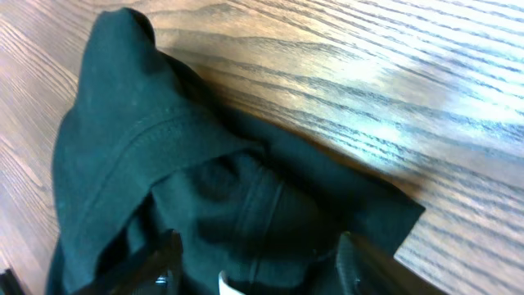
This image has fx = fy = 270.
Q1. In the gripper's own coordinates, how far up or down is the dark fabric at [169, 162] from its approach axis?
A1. up: 21 mm

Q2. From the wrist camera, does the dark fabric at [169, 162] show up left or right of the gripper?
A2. left

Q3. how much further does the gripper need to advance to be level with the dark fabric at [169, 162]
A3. 21 mm

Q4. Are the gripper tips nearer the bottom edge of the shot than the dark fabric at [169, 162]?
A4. yes

